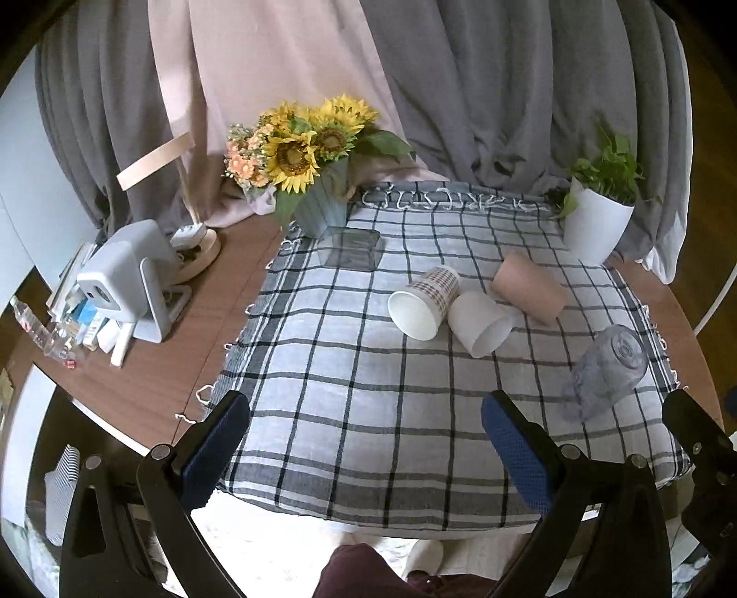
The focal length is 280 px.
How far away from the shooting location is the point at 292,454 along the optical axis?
0.28m

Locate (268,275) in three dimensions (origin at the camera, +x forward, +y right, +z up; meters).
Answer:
(0.488, -0.173, 0.066)

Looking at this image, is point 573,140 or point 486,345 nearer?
point 486,345

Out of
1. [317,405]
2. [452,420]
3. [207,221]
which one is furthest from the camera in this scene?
[207,221]

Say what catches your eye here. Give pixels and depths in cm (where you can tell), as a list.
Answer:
- flat clear square dish [349, 248]
- checked cloth [368, 414]: 30.3 cm

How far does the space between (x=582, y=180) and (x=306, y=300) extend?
519 millimetres

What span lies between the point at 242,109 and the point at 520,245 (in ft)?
2.06

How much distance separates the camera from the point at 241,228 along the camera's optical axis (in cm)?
64.3

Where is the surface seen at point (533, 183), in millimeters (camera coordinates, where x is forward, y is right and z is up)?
(502, 376, 286)

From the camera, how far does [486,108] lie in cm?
41.1

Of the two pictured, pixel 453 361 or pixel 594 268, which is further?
pixel 594 268

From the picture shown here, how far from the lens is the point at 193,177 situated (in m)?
0.57

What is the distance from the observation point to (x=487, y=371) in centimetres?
31.9

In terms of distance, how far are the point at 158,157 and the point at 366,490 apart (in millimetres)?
608

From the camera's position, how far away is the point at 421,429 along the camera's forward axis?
0.932ft

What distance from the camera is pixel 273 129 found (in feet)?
1.14

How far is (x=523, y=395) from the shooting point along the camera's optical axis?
290 millimetres

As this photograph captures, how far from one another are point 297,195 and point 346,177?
5.03 inches
